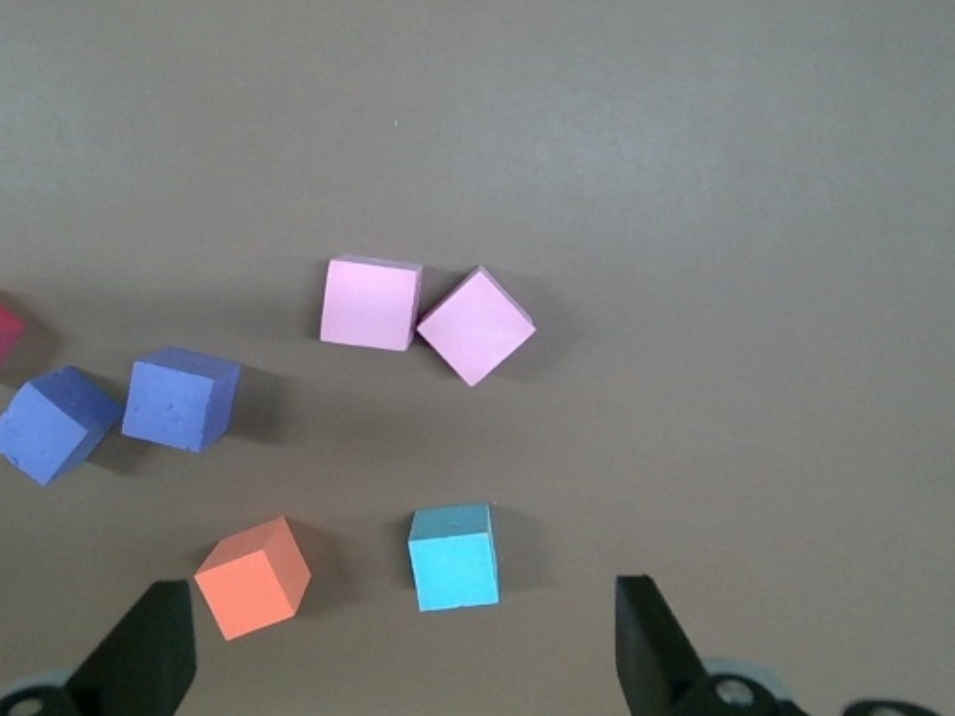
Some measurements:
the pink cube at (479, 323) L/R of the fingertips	Right
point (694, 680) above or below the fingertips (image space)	Below
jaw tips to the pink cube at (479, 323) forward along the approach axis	13.8 inches
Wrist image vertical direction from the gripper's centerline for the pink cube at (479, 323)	Up
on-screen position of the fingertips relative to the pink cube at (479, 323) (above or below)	Below
